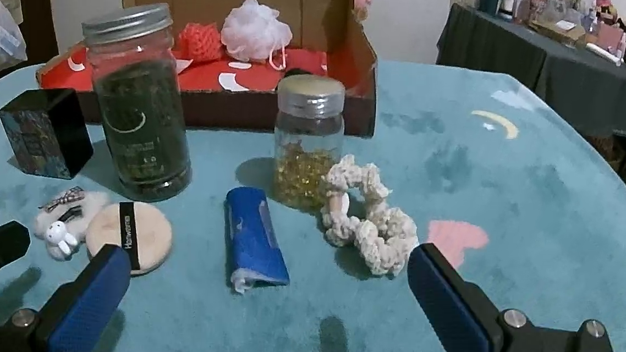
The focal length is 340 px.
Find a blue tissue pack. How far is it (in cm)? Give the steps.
Position in the image: (256, 241)
Edge pixels: (225, 242), (274, 233)
Apparent size = sqrt((274 - 225)^2 + (242 - 233)^2) = 50 px
Physical size: about 2.8 cm
Depth = focal length * physical size / apparent size = 340 * 2.8 / 50 = 19.0 cm
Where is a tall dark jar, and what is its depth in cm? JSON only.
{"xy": [140, 104], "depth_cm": 19.1}
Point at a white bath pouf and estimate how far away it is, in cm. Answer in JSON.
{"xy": [256, 29], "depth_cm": 44.3}
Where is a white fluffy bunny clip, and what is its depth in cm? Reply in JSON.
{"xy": [64, 216], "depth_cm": 19.5}
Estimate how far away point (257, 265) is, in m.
0.163
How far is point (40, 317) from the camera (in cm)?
6.1
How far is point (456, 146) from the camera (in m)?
0.280
